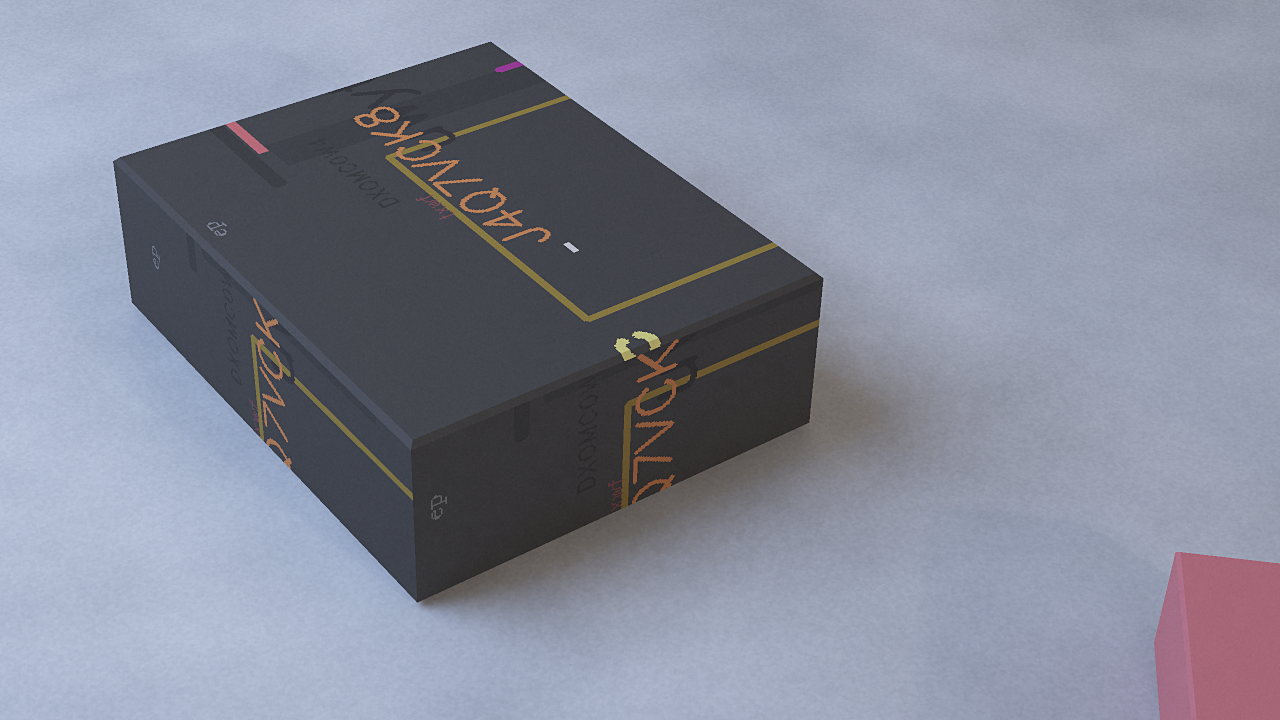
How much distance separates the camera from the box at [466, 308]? Around 11.4 in.
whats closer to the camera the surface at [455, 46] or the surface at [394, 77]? The surface at [394, 77].
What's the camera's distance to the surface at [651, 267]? Around 11.7 in.
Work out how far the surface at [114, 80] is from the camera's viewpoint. Around 15.4 in.
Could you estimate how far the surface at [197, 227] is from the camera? Around 11.9 in.
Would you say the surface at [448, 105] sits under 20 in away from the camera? Yes.
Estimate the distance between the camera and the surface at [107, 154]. Around 14.6 in.
